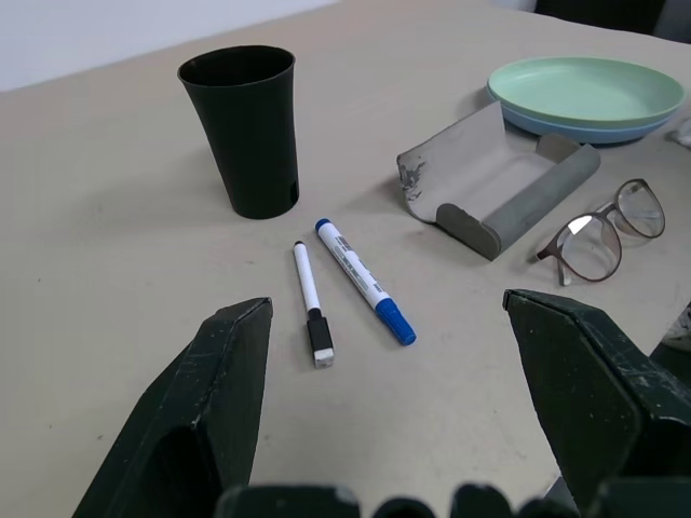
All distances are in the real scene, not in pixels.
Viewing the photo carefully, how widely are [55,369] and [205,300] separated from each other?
0.10m

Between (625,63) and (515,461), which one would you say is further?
(625,63)

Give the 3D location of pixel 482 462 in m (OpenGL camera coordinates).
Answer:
(0.069, -0.102, -0.213)

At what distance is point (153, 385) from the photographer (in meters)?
0.07

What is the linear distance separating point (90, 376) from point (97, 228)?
6.02 inches

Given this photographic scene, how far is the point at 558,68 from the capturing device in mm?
533

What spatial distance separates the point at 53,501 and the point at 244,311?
202 millimetres

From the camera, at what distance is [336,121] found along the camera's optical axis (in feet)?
1.55

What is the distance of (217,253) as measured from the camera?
0.33 meters

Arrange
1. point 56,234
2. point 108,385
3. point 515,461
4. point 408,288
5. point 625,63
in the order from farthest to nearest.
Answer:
1. point 625,63
2. point 56,234
3. point 408,288
4. point 108,385
5. point 515,461

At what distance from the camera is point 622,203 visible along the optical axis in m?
0.32

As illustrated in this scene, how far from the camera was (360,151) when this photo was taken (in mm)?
427

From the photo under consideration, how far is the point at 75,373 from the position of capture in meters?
0.26

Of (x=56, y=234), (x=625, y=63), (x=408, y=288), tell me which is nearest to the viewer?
(x=408, y=288)

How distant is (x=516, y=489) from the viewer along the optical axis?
0.666ft

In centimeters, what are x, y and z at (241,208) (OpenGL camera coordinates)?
(-8.7, 4.4, -35.5)

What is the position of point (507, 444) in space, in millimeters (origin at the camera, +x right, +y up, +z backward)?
(84, -95, -219)

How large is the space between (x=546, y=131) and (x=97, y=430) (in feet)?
1.47

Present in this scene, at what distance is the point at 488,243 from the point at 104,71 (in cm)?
61.9

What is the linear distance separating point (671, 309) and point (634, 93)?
1.041 ft

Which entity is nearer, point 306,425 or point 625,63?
point 306,425

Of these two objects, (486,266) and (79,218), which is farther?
(79,218)

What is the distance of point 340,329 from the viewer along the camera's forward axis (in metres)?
0.27
